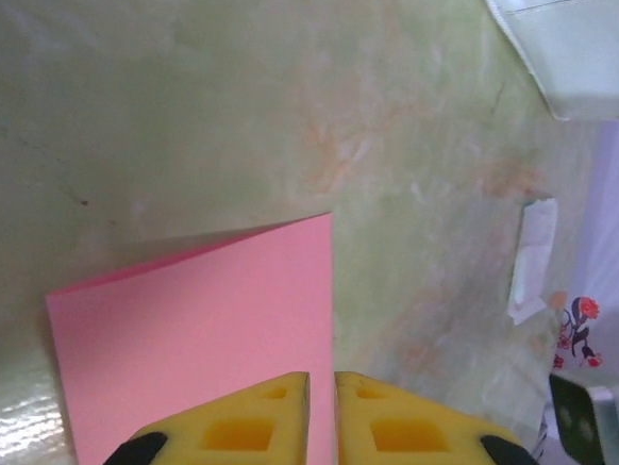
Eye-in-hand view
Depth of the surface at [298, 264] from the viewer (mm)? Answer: 153 millimeters.
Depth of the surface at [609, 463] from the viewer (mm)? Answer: 175 millimeters.
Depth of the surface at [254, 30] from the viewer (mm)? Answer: 121 millimeters.
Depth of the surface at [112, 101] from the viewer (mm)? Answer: 97 millimeters.
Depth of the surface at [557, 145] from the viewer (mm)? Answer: 386 millimeters.
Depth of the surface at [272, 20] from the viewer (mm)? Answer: 125 millimeters.
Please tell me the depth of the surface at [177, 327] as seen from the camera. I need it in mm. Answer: 120 millimeters.
